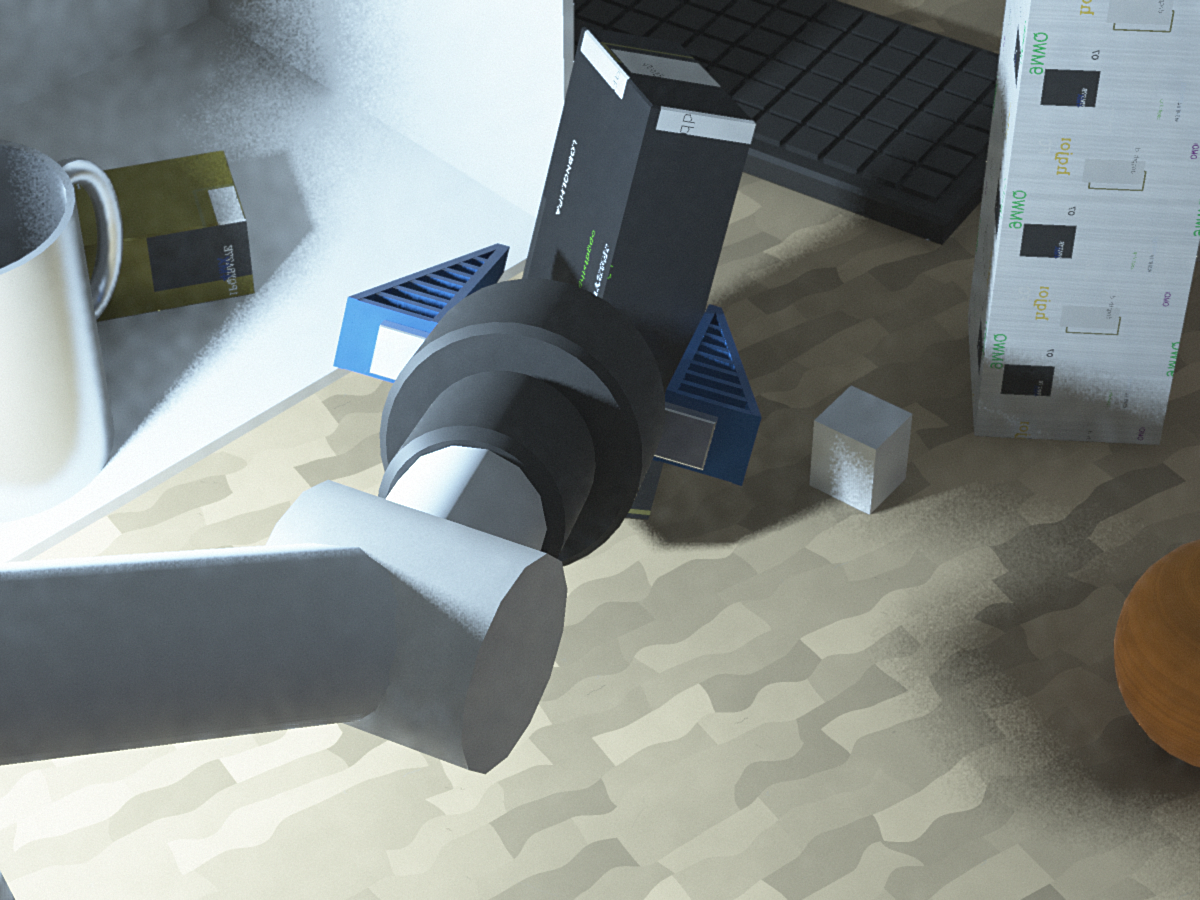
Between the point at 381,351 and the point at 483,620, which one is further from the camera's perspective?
the point at 381,351

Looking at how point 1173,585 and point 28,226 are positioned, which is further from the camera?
point 28,226

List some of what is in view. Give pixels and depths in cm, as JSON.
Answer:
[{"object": "mug", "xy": [52, 329], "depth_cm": 90.6}]

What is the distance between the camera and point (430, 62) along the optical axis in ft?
3.57

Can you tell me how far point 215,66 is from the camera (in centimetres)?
117.1

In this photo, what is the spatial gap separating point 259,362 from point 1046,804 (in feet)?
1.19

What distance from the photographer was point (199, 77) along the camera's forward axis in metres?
1.16

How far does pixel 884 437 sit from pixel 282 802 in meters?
0.26

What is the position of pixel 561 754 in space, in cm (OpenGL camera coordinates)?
(-1.3, -10.4, -86.7)

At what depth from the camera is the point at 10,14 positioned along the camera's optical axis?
1120 millimetres

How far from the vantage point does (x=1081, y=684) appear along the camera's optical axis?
0.89 metres

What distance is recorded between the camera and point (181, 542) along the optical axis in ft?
3.10

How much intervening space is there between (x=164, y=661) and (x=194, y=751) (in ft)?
1.03

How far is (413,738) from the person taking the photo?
615mm

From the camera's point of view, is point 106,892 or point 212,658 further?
point 106,892

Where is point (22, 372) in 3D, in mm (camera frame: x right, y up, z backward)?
(-205, 28, -905)

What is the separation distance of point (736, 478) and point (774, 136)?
34.6 centimetres

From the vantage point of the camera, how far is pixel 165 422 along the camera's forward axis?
3.234 ft
